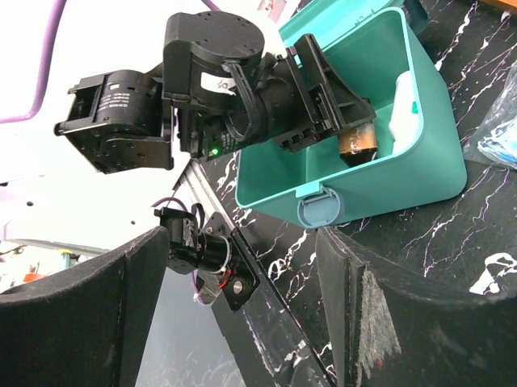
Input: How far forward of the tool tip is the white bottle at pixel column 405, row 121, along the tool axis?
A. 124 mm
B. 185 mm
C. 83 mm
Output: B
Input: Left or right of the claw is the white bottle at pixel column 405, row 121?
A. left
B. right
Output: B
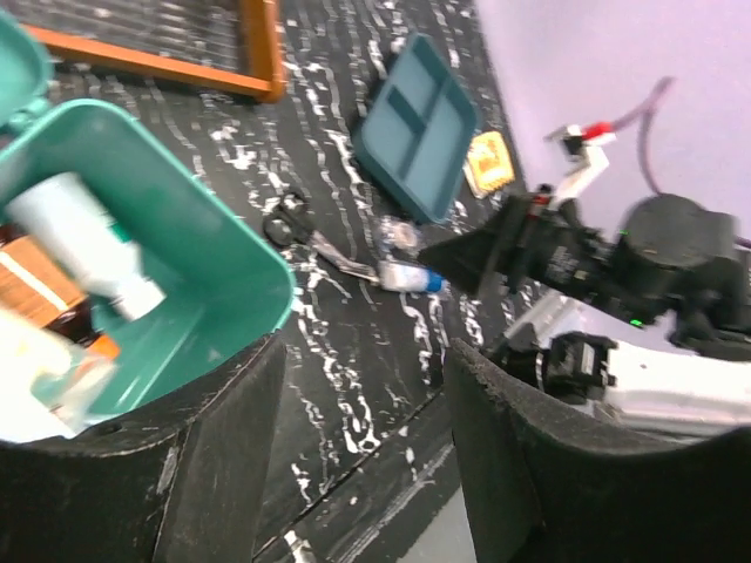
Input: How far forward of the tool tip is the brown bottle at pixel column 38, row 290, along the tool axis?
A. 36 mm
B. 54 mm
C. 82 mm
Output: C
Input: Left or right of the claw is the white bottle at pixel column 59, row 211?
A. right
B. left
Output: B
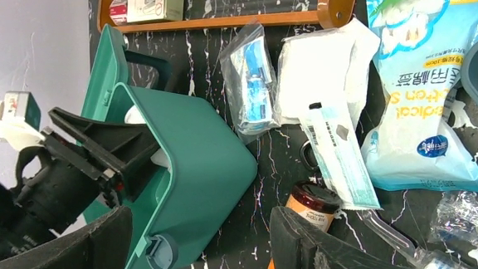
Input: How far forward of the tool tip is the blue label at pixel column 434, row 147, along the tool axis?
A. 163 mm
B. 105 mm
C. 43 mm
D. 67 mm
Output: D
Input: Left or right of the claw is the blue label at pixel column 434, row 147?
A. right
B. left
Output: A
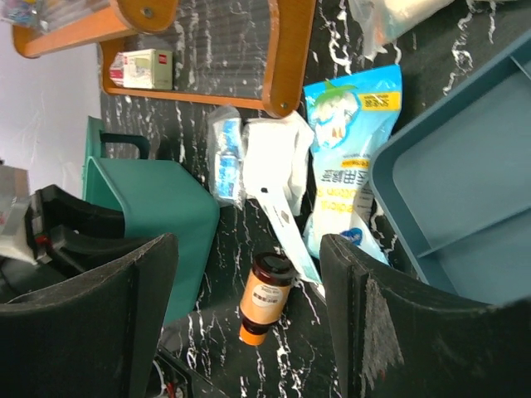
Input: How far forward of the tool tip is the orange cap at pixel column 251, row 339, along the tool axis? [millimetres]
Output: 26 mm
